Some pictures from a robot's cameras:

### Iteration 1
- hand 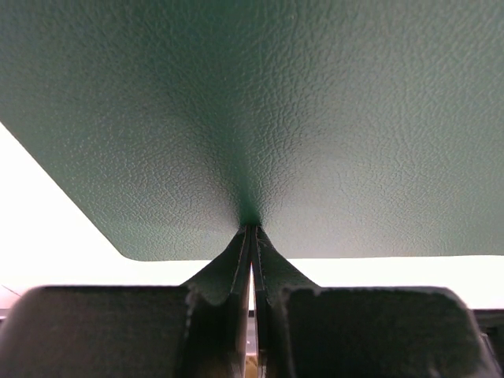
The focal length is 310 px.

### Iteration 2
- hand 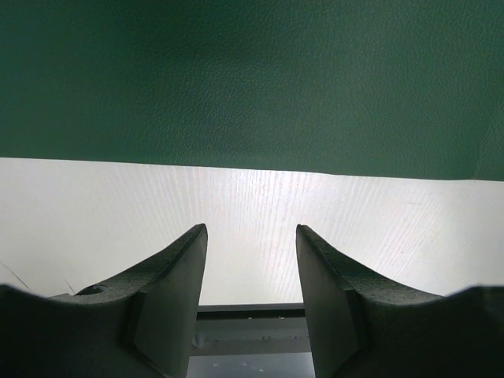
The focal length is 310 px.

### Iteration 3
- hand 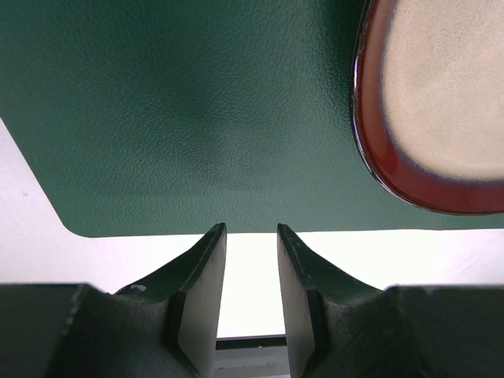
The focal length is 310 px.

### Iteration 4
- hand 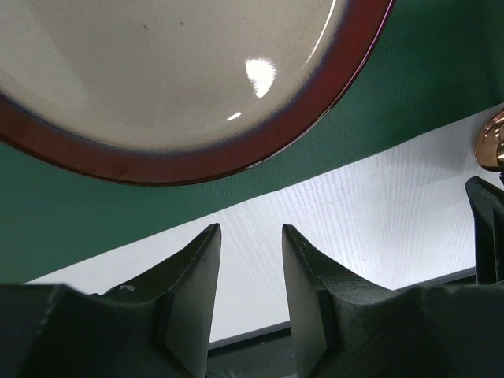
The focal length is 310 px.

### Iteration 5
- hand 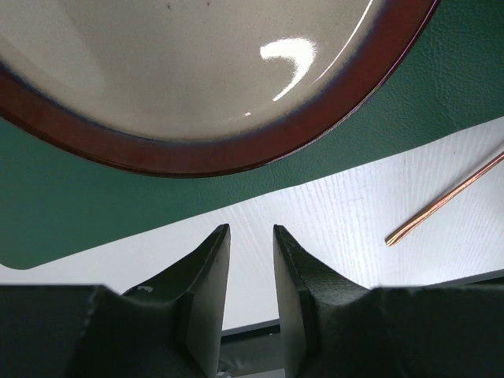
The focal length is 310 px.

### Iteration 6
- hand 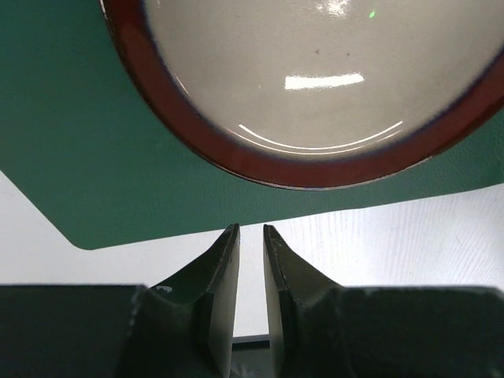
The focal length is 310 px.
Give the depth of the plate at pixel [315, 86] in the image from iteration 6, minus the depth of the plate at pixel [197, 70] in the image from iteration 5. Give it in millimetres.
24 millimeters
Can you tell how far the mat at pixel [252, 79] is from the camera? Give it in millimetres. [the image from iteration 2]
159 millimeters
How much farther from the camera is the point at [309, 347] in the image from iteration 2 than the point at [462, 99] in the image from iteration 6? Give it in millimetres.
272 millimeters
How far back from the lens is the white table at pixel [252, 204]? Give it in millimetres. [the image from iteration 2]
228 millimeters
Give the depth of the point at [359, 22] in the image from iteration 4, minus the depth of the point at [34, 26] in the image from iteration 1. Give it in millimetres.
62 millimeters
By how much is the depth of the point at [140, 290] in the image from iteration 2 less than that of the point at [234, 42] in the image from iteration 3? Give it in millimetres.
38 millimeters
